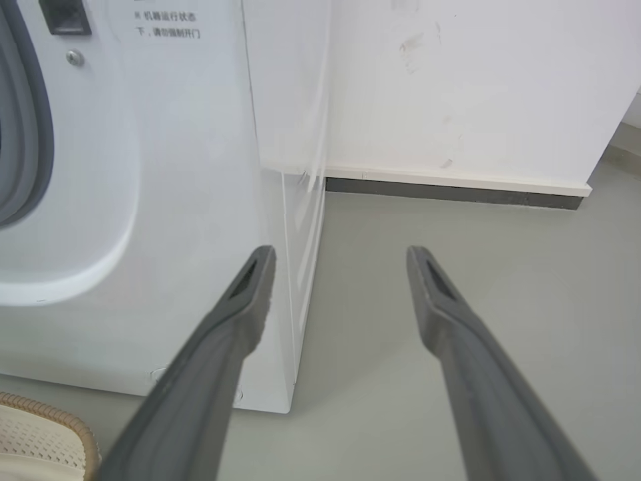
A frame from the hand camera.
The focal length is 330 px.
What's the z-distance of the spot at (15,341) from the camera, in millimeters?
395 millimeters
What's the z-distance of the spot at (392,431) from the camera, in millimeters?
461 millimeters
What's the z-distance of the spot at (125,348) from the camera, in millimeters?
372 millimeters
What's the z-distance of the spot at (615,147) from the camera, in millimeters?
1030 millimeters
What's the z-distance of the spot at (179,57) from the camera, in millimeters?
161 millimeters
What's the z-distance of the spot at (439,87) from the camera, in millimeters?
712 millimeters
